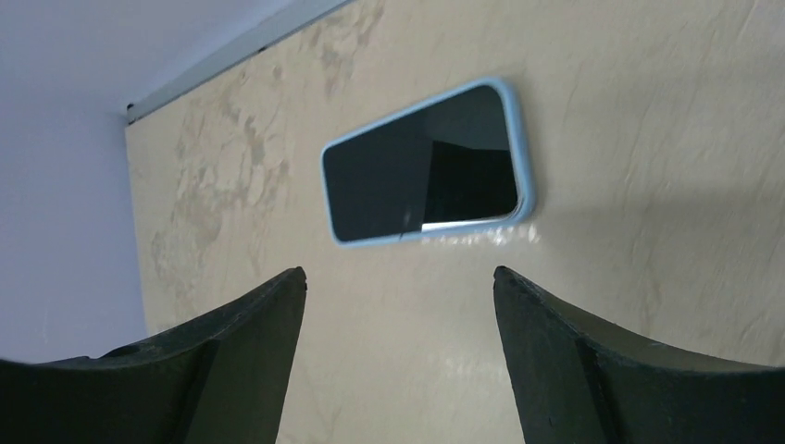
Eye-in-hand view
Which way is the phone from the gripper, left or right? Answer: Right.
